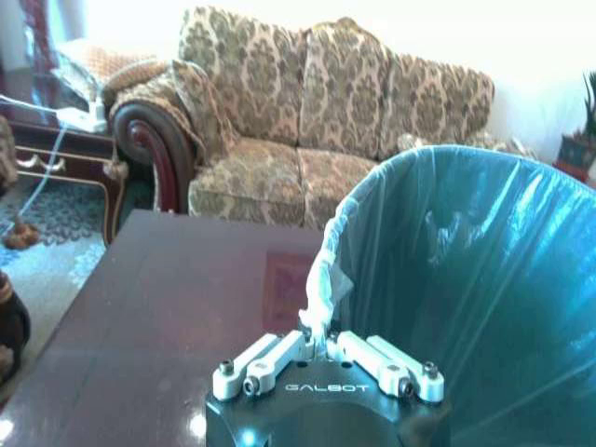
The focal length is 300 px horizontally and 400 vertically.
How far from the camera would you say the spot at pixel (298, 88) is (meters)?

about 1.869 m

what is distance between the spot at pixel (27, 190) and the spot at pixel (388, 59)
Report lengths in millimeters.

about 2081 mm

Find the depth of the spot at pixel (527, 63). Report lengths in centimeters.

about 226.7 cm

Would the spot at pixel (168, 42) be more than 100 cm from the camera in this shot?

yes

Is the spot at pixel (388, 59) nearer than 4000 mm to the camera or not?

yes

